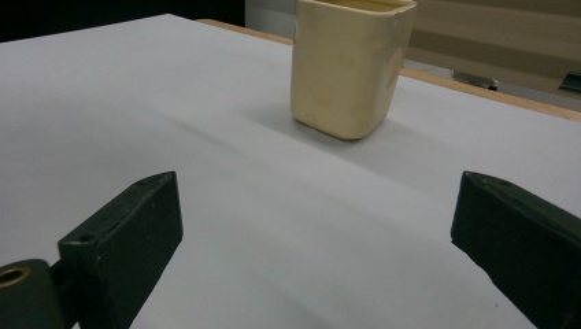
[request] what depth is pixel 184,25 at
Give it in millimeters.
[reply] 565
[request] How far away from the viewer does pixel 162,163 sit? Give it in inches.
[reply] 9.3
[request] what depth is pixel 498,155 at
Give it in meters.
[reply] 0.266
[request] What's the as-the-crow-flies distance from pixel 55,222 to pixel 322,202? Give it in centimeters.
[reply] 17.2
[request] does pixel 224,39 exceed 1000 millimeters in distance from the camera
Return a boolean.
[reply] False
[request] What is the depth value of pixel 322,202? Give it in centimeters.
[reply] 21.0
